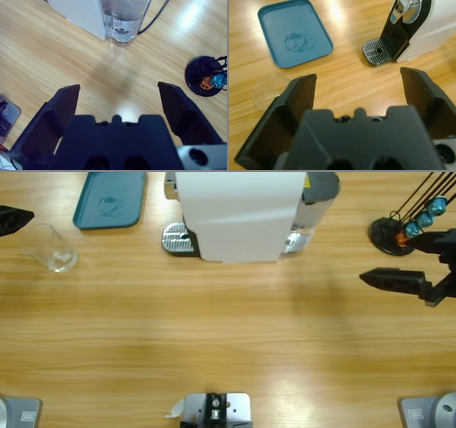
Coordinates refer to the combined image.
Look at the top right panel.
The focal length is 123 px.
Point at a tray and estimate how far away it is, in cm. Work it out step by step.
Position in the image: (294, 32)
Edges: (266, 41), (320, 21)
Size in pixels = √((320 - 266)² + (41 - 21)²) = 58 px
Actual size ≈ 17.2 cm
Distance = focal length · actual size / size in pixels = 123 · 17.2 / 58 = 36.5 cm
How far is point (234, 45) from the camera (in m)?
0.337
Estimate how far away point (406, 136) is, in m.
0.046
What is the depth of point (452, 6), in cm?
23.1
